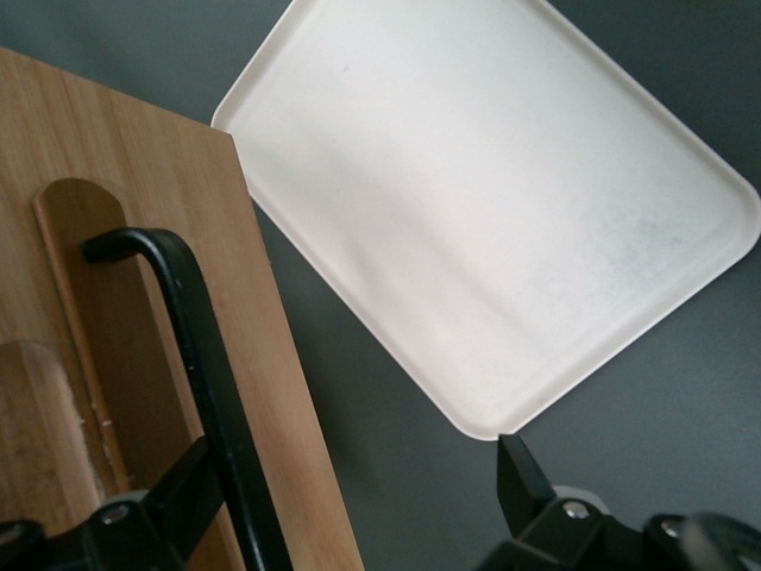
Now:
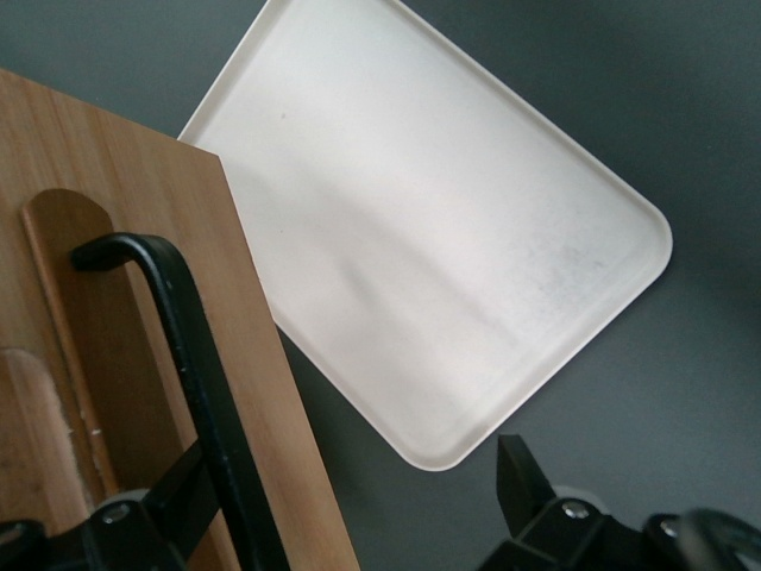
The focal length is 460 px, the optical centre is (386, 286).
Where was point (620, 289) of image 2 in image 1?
[697, 267]
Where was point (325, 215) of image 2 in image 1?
[386, 176]
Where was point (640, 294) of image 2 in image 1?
[719, 273]
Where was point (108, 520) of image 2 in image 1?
on the gripper
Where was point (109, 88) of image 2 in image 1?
[158, 31]
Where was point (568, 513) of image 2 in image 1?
on the gripper
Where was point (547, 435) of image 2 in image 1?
[605, 412]
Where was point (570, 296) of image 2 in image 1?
[642, 272]
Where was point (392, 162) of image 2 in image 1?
[462, 122]
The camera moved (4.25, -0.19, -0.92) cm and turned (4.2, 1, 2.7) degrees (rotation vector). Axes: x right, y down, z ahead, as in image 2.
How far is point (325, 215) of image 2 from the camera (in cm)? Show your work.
Match in image 1: (386, 176)
Lens distortion: small
Corrected for the turn = (386, 176) rotated by (-4.2, -1, -2.7) degrees = (374, 211)
Parallax in x = 374 - 325 = 49 px
Pixels from centre = 374 - 386 = -12 px
Depth = (focal length · move right - pixels from centre · move ahead) / parallax = (460 · 4.25 - (-12) · (-0.92)) / 49 = (1955 - 11.04) / 49 = 1943.96 / 49 = 39.7 cm
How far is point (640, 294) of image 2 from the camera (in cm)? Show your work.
Match in image 1: (719, 273)
Lens distortion: small
Corrected for the turn = (719, 273) rotated by (-4.2, -1, -2.7) degrees = (707, 291)
Parallax in x = 707 - 640 = 67 px
Pixels from centre = 707 - 386 = 321 px
Depth = (focal length · move right - pixels from centre · move ahead) / parallax = (460 · 4.25 - 321 · (-0.92)) / 67 = (1955 - (-295.32)) / 67 = 2250.32 / 67 = 33.6 cm
